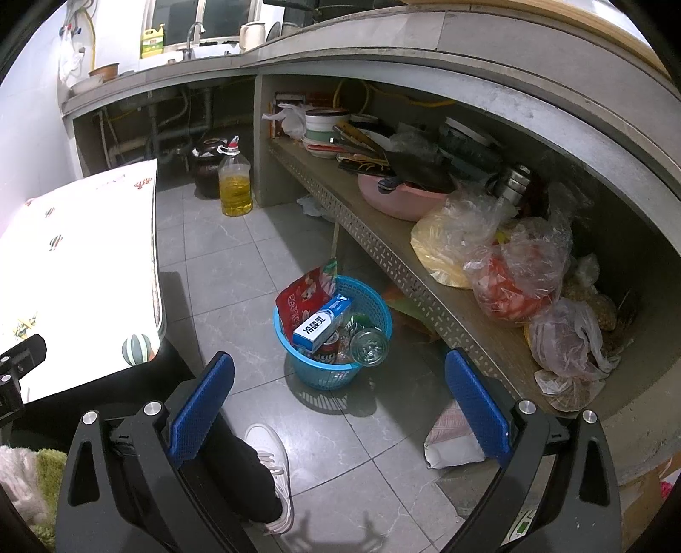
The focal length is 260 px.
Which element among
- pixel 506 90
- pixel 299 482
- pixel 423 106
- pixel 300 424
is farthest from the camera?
pixel 423 106

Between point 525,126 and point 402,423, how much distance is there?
2.195ft

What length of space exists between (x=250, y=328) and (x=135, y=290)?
0.56 metres

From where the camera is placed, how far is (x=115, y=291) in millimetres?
204

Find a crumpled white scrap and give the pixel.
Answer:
(315, 206)

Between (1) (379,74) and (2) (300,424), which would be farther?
(2) (300,424)

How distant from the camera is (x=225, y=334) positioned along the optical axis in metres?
0.72

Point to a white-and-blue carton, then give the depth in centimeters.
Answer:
[324, 324], 53.2 centimeters

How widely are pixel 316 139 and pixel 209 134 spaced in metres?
0.94

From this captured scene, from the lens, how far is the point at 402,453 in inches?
20.92

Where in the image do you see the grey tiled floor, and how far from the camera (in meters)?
(238,272), 0.914 meters

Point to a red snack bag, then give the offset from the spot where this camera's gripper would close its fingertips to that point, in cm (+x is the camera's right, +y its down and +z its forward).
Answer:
(300, 298), offset (-8.0, 0.1, 41.5)

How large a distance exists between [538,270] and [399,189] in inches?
12.01

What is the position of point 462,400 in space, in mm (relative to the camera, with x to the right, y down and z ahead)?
(50, 49, 89)

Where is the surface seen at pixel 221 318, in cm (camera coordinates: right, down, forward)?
(-36.8, 12.0, 76.4)

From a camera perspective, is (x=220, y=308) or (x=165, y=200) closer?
(x=220, y=308)

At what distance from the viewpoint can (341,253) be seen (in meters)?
0.78

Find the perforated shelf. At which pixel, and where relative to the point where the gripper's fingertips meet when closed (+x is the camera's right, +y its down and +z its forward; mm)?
(383,251), offset (90, -94, 385)

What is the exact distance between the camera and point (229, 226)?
1.11m

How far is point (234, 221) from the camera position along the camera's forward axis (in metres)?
1.15

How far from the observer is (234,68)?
2.833 feet

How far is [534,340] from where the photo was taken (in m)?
0.32

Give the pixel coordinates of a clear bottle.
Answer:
(369,343)
